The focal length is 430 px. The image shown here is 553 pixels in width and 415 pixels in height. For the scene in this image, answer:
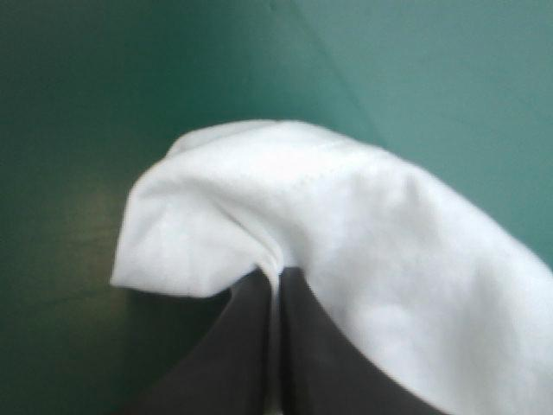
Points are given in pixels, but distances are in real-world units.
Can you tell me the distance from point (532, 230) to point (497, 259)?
19 mm

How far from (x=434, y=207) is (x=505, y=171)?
26 millimetres

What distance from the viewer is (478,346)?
0.375 feet

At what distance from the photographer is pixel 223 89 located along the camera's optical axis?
0.120 metres

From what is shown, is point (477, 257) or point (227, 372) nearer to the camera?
point (227, 372)

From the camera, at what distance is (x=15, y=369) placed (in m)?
0.135

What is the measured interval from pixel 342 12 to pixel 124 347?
4.62 inches

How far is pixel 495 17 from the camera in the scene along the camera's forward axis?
0.114 metres

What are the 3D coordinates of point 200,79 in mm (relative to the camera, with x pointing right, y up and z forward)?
(-20, 30, 120)

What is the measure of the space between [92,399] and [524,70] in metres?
0.159

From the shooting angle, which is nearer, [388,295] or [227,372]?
[227,372]

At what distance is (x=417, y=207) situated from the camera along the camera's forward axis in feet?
0.365

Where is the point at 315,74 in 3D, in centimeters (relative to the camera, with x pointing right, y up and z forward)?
(1.2, 3.1, 11.8)

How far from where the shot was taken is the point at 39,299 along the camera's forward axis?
0.132 meters

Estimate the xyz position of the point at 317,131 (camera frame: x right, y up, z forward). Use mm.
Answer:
(12, 15, 115)

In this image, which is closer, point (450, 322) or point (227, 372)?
point (227, 372)

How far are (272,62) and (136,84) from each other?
3.9cm

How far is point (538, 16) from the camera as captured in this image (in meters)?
0.113

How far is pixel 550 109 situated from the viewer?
0.117 meters

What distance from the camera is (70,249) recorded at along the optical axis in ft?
0.423

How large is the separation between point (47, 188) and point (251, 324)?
7.8cm
